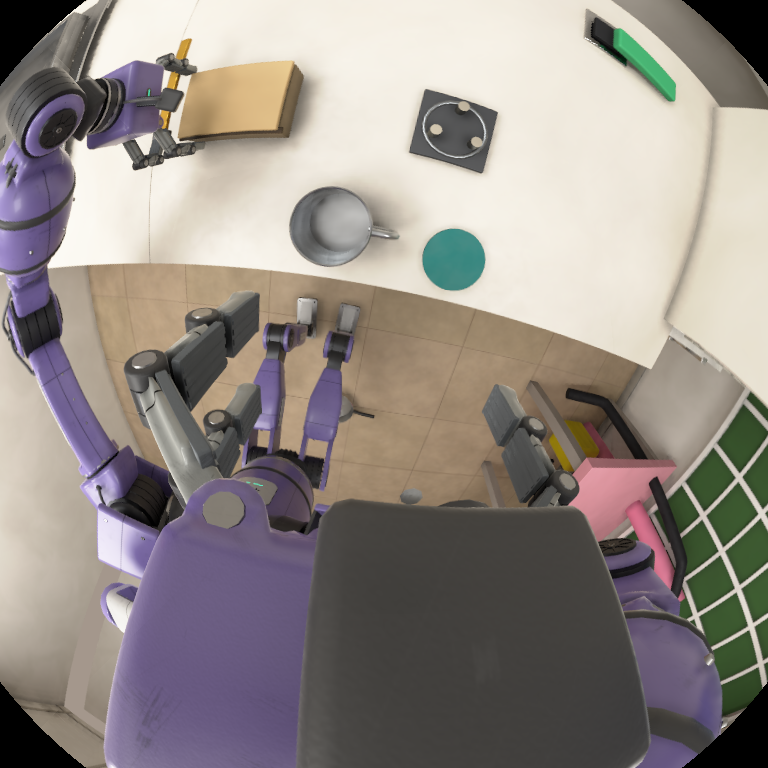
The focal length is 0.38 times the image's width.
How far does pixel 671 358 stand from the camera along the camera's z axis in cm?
124.0

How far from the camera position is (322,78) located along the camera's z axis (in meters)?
0.25

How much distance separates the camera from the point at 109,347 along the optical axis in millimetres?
1409

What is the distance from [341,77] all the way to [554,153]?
34.0 centimetres

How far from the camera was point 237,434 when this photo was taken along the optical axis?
0.449ft

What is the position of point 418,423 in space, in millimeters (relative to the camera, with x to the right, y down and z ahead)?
(210, 241, 1766)

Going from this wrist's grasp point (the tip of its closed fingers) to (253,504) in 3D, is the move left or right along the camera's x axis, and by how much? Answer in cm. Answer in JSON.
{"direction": "left", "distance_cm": 1.9}

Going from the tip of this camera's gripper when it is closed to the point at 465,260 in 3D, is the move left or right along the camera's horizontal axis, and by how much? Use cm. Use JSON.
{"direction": "right", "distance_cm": 12.8}

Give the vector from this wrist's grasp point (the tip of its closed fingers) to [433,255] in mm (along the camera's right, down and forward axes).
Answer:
(78, -191, 254)

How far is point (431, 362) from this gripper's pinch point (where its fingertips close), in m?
1.40

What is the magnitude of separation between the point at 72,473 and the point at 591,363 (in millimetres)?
3544

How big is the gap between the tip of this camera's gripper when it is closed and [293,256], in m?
0.35

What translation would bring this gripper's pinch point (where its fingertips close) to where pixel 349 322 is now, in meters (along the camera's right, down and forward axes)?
(-0.159, -0.286, 1.196)

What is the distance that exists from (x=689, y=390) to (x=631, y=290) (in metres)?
1.52

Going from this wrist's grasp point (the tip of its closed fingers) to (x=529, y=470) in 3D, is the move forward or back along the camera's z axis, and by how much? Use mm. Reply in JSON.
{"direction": "back", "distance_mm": 42}

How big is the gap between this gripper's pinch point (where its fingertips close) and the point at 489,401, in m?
0.07

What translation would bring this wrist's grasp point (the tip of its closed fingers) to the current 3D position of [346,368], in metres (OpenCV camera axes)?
(-0.196, -0.079, 1.388)

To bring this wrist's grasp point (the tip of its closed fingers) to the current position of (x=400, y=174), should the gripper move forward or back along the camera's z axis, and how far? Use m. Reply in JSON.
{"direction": "forward", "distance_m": 0.189}

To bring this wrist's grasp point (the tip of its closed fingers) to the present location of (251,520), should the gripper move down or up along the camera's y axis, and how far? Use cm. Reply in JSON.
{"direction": "down", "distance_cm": 2.5}

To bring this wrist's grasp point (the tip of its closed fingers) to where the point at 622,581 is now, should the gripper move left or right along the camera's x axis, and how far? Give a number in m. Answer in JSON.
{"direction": "right", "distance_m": 0.202}
